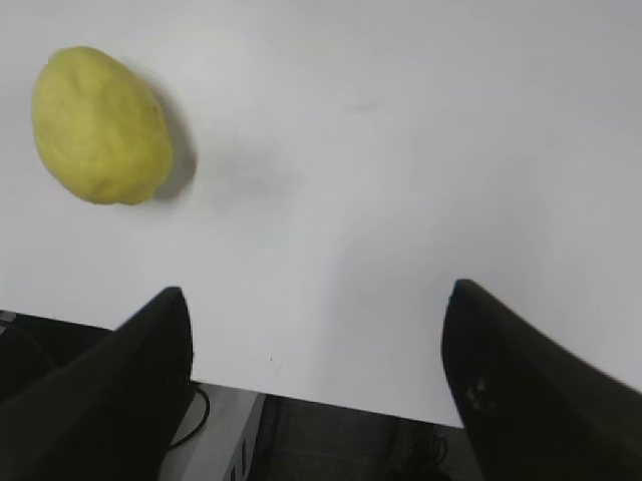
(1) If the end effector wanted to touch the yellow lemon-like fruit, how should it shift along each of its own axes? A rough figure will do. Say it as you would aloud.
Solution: Left: ninety-two millimetres / up: twenty-three millimetres / forward: one hundred twelve millimetres.
